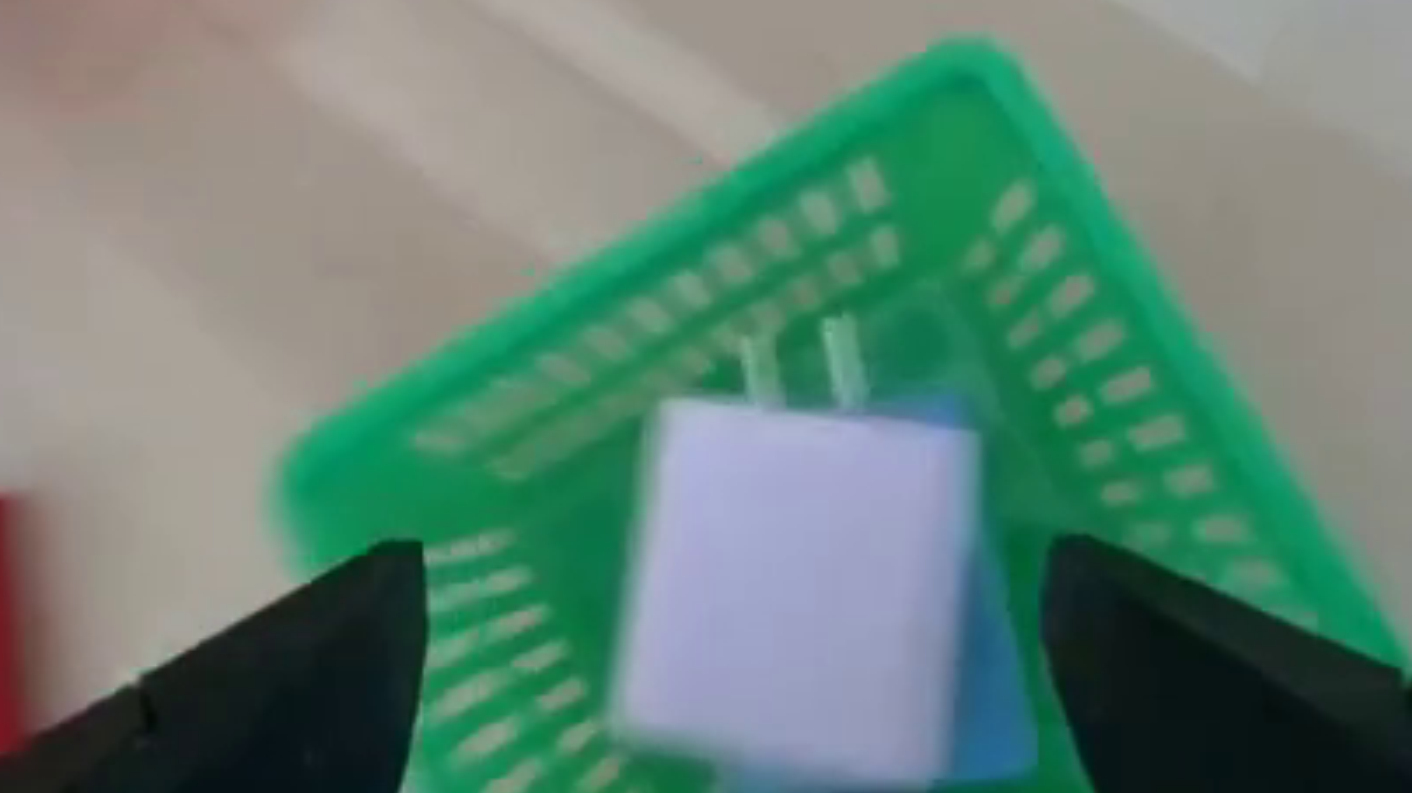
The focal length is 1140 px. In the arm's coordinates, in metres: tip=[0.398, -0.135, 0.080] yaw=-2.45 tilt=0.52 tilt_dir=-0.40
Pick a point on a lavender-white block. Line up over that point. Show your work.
Lavender-white block: at (805, 585)
Going straight down, the gripper lands at: (792, 569)
Gap right in the picture ≈ 0.001 m
Gap up in the picture ≈ -0.002 m
Picture right, in the arm's axes = (cos(yaw), sin(yaw)) = (cos(-2.45), sin(-2.45)) = (-0.770, -0.638)
Picture up, in the arm's axes = (-sin(yaw), cos(yaw)) = (0.638, -0.770)
Move = gap right × picture right + gap up × picture up = 0.001 × (-0.770, -0.638) + (-0.002) × (0.638, -0.770) = (-0.002, 0.001) m
Goal = tip + move = (0.398, -0.135) + (-0.002, 0.001) = (0.396, -0.134) m
Length of the move = √((-0.002)² + 0.001²) = 0.002 m
Already lined up (within 0.02 m)? 0.002 < 0.02, so yes
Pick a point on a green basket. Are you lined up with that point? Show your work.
Green basket: at (581, 476)
Going straight down, the gripper lands at: (792, 569)
Gap right in the picture ≈ -0.042 m
Gap up in the picture ≈ 0.012 m
Picture right, in the arm's axes = (cos(yaw), sin(yaw)) = (cos(-2.45), sin(-2.45)) = (-0.770, -0.638)
Picture up, in the arm's axes = (-sin(yaw), cos(yaw)) = (0.638, -0.770)
Move = gap right × picture right + gap up × picture up = -0.042 × (-0.770, -0.638) + 0.012 × (0.638, -0.770) = (0.040, 0.018) m
Goal = tip + move = (0.398, -0.135) + (0.040, 0.018) = (0.438, -0.117) m
Length of the move = √(0.040² + 0.018²) = 0.044 m
Lined up (within 0.02 m)? 0.044 ≥ 0.02, so no
